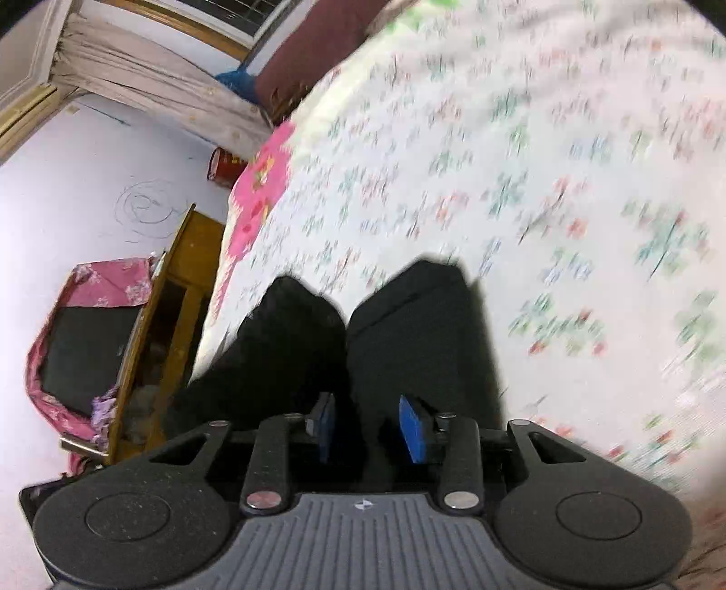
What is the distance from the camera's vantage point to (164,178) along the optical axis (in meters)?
1.653

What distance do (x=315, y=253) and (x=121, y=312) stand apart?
1192mm

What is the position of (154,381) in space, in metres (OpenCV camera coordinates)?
(-0.731, 0.207, 0.980)

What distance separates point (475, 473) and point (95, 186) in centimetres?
211.5

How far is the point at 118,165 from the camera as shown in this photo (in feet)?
4.695

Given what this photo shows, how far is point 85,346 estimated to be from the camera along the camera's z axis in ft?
3.221

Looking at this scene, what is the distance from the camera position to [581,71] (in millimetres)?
173

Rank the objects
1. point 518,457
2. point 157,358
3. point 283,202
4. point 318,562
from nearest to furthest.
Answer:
point 318,562, point 518,457, point 283,202, point 157,358

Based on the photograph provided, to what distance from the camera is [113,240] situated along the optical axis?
1.322 m

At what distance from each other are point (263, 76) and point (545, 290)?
2.091 m

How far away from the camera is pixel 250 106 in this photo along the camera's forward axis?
5.321ft

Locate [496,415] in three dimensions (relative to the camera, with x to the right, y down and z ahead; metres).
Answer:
(0.069, 0.049, 0.162)

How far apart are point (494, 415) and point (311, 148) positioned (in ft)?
1.922

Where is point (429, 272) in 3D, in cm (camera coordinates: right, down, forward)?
(4.2, -3.2, 21.6)

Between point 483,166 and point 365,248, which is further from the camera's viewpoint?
point 365,248

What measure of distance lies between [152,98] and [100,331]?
4.937 feet

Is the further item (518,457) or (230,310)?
(230,310)

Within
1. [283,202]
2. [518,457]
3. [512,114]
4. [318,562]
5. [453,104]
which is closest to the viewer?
[318,562]

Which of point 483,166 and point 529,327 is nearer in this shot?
point 529,327

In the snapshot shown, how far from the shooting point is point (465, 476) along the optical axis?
62 mm

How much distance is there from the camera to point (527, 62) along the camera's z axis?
0.740ft

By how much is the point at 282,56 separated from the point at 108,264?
1.443 m

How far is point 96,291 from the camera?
107.7 centimetres
